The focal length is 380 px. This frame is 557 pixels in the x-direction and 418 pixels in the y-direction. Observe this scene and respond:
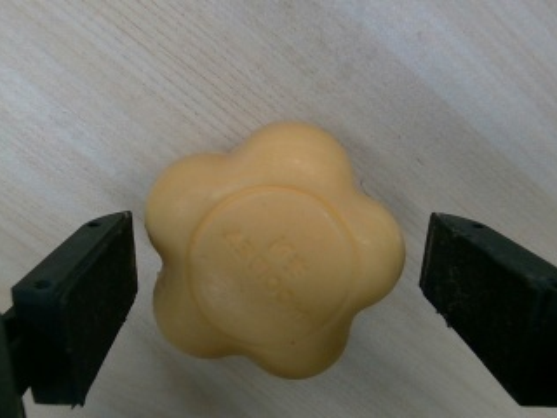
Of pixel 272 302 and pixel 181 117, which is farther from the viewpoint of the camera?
pixel 181 117

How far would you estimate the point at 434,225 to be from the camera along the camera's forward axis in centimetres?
9.3

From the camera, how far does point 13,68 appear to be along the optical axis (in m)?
0.104

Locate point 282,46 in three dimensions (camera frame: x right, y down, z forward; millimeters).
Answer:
(1, -47, 110)

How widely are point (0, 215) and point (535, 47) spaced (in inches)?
6.71

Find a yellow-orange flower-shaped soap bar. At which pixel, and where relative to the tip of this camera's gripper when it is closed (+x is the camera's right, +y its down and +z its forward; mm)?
(274,249), offset (0, 1, -27)

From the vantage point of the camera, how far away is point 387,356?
0.439ft

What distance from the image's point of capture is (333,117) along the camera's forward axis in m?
0.116

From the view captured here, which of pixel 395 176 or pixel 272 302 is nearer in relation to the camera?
pixel 272 302

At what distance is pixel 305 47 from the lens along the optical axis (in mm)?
111

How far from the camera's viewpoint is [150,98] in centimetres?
11.0

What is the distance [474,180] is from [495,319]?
0.060 m

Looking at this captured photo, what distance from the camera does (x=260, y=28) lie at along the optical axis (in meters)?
0.109

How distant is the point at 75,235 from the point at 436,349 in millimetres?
121

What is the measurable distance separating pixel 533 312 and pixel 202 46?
0.101 m

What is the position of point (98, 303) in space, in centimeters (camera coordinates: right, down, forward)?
(-3.5, 1.9, 7.1)

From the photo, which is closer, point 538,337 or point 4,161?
point 538,337

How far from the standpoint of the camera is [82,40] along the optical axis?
0.343 feet
